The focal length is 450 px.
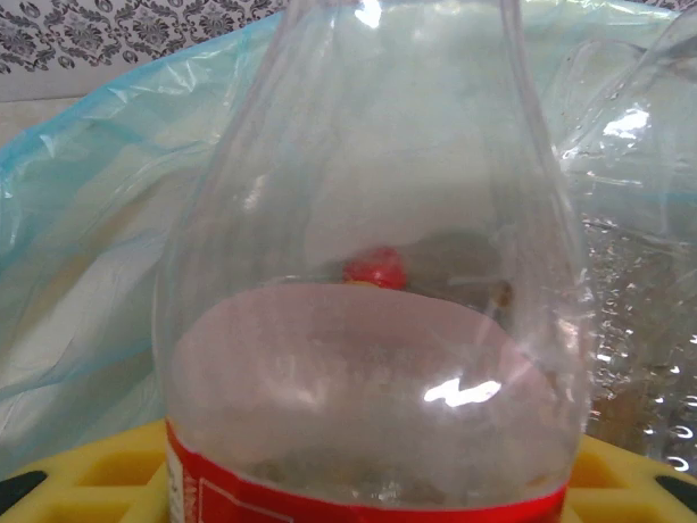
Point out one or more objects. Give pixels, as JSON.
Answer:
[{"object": "clear plastic bottle", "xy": [374, 331]}, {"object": "blue-green bag", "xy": [91, 216]}]

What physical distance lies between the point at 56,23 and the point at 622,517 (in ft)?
1.641

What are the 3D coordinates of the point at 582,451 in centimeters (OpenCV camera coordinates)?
(3.7, 3.0, 7.1)

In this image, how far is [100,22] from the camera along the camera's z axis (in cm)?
39.1

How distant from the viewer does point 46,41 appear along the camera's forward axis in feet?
1.311

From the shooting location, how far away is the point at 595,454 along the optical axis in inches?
2.74

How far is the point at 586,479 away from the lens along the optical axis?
68 mm

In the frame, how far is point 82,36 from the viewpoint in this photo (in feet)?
1.314

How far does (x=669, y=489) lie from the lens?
60 millimetres

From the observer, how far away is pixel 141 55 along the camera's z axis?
429mm

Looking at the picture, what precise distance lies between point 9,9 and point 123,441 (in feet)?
1.488

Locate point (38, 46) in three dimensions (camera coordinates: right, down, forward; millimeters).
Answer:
(-283, -197, 402)

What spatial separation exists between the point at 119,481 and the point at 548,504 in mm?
64

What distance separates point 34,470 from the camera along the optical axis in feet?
0.209
